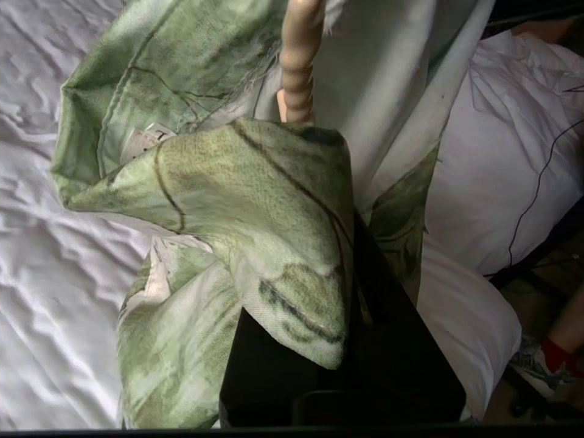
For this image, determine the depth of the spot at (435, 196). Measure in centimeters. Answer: I'd estimate 115.2 centimeters.
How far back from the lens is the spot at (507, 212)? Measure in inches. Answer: About 42.4 inches.
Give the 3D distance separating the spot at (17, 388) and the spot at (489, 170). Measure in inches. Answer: Close to 43.5 inches.
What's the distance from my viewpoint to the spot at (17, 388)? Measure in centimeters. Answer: Close to 32.6 centimeters.
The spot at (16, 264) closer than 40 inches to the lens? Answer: Yes.
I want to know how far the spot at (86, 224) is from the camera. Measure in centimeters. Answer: It's about 45.1 centimeters away.
